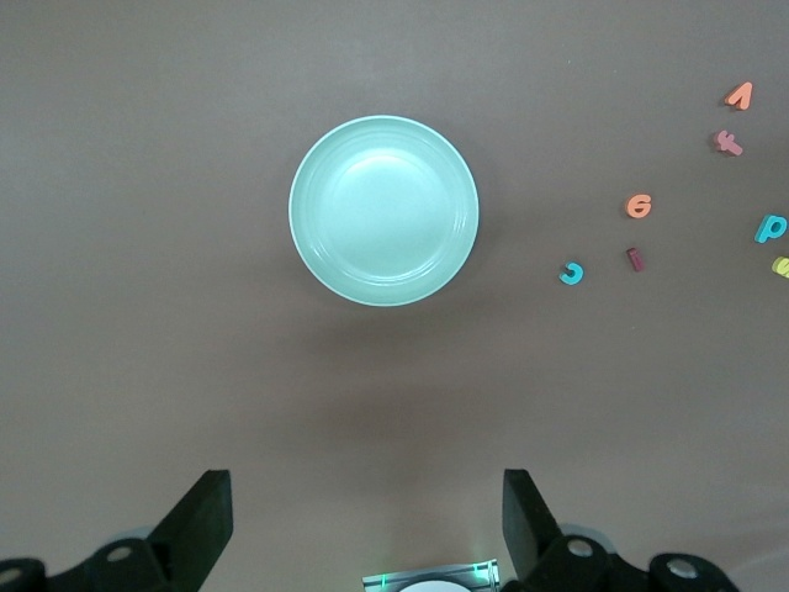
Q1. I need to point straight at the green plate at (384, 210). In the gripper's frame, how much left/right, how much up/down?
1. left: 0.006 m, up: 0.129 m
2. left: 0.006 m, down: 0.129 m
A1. 1.

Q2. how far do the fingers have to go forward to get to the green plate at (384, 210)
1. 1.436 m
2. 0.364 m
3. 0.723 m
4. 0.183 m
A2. 2.

